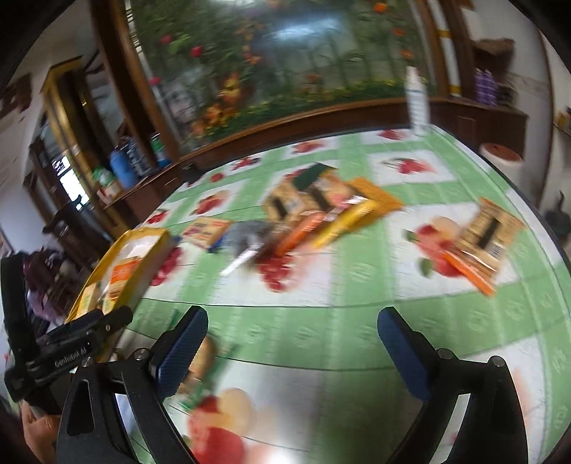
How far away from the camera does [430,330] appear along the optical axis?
141mm

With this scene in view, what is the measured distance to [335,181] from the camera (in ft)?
0.87

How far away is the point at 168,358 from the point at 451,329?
0.623 feet

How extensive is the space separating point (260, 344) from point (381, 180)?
0.948 feet

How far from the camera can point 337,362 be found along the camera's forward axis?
15.1cm

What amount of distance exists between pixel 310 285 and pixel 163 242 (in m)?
0.27

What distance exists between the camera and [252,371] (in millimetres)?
165

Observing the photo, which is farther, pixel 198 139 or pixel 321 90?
pixel 198 139

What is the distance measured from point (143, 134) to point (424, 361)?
1872 mm

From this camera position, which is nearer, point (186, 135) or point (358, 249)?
point (358, 249)

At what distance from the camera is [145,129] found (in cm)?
122.7

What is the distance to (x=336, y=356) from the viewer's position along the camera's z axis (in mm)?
156

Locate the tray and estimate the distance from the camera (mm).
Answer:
(150, 233), 383 mm

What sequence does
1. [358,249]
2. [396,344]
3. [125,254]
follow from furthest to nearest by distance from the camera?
1. [125,254]
2. [358,249]
3. [396,344]

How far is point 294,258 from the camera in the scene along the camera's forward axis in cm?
25.1

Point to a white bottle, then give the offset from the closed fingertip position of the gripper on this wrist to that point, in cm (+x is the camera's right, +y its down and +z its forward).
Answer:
(416, 96), offset (28.0, -37.2, 21.9)

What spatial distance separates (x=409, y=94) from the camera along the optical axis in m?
0.36

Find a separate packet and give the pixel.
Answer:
[482,235]

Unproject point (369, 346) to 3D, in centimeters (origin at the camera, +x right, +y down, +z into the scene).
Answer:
(6.2, 7.9, 15.2)

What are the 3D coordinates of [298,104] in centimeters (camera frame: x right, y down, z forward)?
(4.4, -81.5, 107.4)
